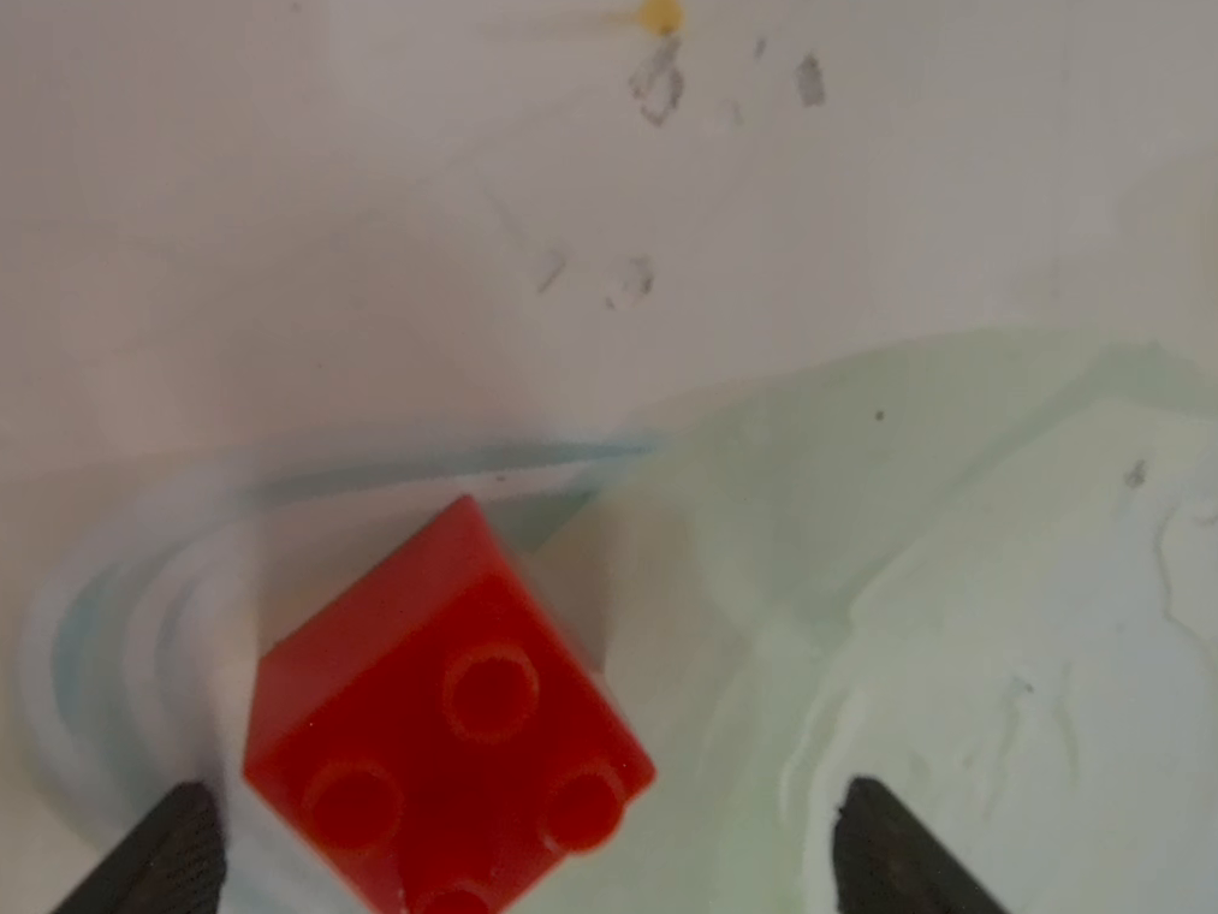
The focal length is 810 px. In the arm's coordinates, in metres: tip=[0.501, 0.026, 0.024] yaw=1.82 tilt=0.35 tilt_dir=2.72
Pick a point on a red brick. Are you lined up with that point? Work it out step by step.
Red brick: pixel (443, 739)
Going straight down, the gripper lands at: (536, 831)
Error right in the picture ≈ -0.012 m
Error up in the picture ≈ 0.015 m
Picture right, in the arm's axes = (cos(yaw), sin(yaw)) = (cos(1.82), sin(1.82)) = (-0.247, 0.969)
Picture up, in the arm's axes = (-sin(yaw), cos(yaw)) = (-0.969, -0.247)
Move = error right × picture right + error up × picture up = -0.012 × (-0.247, 0.969) + 0.015 × (-0.969, -0.247) = (-0.012, -0.015) m
Target = tip + move = (0.501, 0.026) + (-0.012, -0.015) = (0.489, 0.011) m
Length of the move = √((-0.012)² + (-0.015)²) = 0.019 m
Lined up (within 0.02 m)? 0.019 < 0.02, so yes
